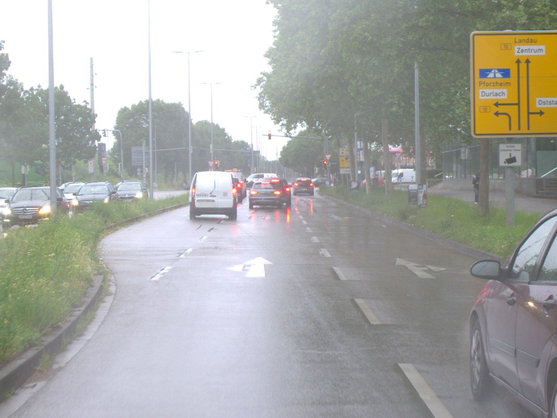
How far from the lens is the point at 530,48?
31833 millimetres

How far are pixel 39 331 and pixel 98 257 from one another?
7295mm

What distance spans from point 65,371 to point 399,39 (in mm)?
26653

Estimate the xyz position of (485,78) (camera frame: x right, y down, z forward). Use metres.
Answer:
(5.25, -3.27, 31.83)

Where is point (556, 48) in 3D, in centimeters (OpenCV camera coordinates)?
(701, -403, 3183)

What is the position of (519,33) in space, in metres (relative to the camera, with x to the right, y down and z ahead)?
(6.09, -4.41, 31.80)

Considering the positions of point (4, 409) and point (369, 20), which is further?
point (369, 20)

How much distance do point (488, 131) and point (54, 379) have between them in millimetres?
23455

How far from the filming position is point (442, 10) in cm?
3493

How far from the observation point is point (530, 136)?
31873 mm

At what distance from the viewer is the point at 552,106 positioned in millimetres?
31842

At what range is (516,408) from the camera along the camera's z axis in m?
7.83

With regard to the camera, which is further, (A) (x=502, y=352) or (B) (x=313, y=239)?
(B) (x=313, y=239)

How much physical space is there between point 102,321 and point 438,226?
22.6 metres

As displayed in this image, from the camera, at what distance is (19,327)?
978 cm

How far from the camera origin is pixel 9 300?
9.60 metres

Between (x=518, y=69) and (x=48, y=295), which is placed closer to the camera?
(x=48, y=295)

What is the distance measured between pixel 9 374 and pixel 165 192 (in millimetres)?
51007

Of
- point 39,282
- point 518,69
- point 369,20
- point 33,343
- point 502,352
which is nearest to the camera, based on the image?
point 502,352

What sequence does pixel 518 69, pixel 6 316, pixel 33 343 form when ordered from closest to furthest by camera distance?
1. pixel 33 343
2. pixel 6 316
3. pixel 518 69

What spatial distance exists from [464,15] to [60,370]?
97.7ft

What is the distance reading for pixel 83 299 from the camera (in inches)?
550

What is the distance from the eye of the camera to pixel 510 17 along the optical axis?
3371cm
